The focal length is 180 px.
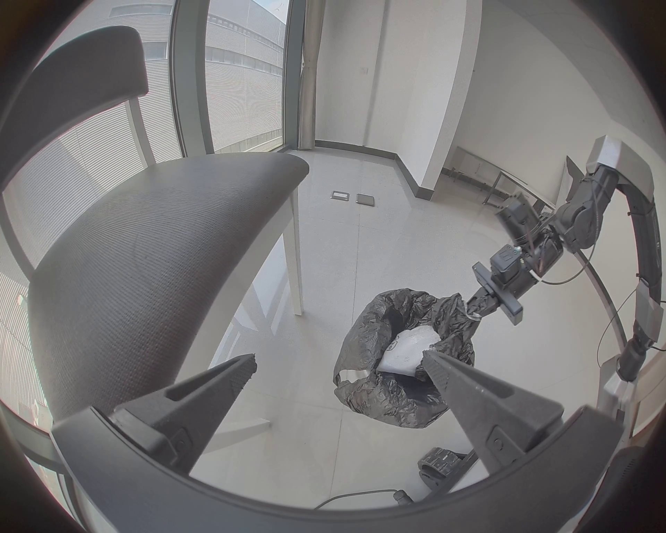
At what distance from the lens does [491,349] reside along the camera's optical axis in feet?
1.756

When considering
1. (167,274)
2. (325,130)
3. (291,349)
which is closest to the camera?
(167,274)

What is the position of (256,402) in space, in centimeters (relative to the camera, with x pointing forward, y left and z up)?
(37.7, 19.6, -34.7)

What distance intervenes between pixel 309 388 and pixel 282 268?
446 millimetres

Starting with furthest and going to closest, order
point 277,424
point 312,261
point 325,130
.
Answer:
point 325,130
point 312,261
point 277,424

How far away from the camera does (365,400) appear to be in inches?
9.65

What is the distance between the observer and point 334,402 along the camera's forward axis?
40.5cm

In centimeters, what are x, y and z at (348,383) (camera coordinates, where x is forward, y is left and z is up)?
(26.8, -2.7, -19.3)

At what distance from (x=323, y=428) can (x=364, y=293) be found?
0.460m

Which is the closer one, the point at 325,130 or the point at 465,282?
the point at 465,282

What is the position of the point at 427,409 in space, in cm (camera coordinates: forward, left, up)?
(20.5, -14.1, -21.0)

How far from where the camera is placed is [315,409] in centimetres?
38.7

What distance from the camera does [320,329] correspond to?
551 millimetres

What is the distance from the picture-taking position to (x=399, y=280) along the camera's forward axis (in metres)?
0.740

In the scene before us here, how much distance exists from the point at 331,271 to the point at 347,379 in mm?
477

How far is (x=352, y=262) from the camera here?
0.783 meters

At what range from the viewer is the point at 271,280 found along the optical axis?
657mm

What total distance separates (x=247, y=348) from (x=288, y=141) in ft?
7.419

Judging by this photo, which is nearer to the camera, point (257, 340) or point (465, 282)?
point (257, 340)

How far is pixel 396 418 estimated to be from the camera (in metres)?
0.215

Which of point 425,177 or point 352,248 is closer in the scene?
point 352,248

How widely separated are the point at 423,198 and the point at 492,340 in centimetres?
119.3

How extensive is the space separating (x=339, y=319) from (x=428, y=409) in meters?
0.399
